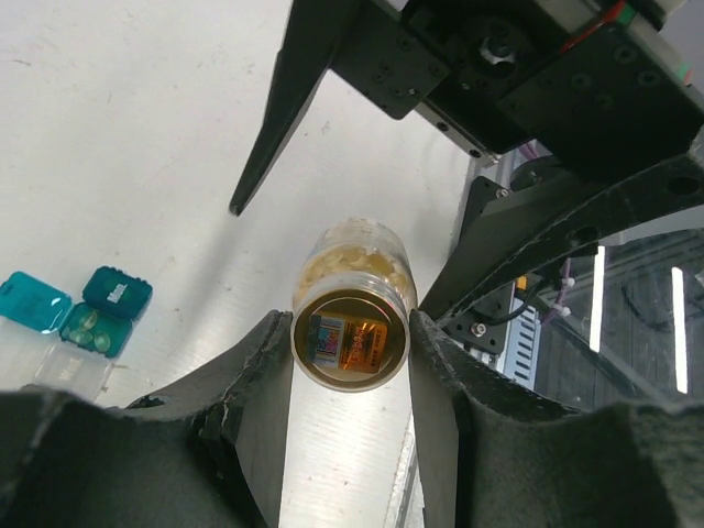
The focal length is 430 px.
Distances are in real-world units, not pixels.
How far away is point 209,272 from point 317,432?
0.509 feet

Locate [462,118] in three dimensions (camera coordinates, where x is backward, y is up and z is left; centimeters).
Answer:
(-18.7, 6.5, -4.8)

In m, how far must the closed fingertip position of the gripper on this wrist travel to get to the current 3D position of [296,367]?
0.216

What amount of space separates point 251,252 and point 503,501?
0.330 m

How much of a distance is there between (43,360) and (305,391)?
7.11 inches

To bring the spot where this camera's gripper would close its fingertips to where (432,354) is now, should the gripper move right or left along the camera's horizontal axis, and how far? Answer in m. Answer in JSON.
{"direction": "right", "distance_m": 0.019}

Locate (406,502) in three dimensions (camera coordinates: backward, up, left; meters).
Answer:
(-0.348, -0.190, -0.044)

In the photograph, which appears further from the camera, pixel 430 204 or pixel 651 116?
pixel 430 204

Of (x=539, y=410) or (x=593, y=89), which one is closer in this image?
(x=539, y=410)

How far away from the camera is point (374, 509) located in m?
0.336

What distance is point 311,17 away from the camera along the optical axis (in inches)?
5.06

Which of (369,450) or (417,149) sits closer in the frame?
(369,450)

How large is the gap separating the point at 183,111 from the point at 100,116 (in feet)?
0.220

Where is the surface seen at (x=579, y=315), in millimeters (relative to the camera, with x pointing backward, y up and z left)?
(-490, -53, -259)

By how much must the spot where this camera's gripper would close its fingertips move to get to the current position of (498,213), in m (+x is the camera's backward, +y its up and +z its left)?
(-0.037, 0.042, -0.063)

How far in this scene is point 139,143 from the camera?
0.365 metres

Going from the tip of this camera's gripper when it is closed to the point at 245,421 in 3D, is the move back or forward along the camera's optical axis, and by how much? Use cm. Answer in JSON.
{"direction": "back", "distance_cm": 6.5}

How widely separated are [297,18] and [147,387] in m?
0.274

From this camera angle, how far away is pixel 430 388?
0.107 meters

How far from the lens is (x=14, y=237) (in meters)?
0.308

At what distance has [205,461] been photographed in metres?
0.064

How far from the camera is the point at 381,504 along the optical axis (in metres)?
0.339

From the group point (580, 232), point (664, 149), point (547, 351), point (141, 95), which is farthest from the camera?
point (547, 351)

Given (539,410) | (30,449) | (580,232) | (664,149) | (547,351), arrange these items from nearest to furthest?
1. (30,449)
2. (539,410)
3. (664,149)
4. (580,232)
5. (547,351)

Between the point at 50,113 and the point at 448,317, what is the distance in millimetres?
361

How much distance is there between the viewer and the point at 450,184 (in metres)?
0.480

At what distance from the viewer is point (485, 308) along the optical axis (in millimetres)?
428
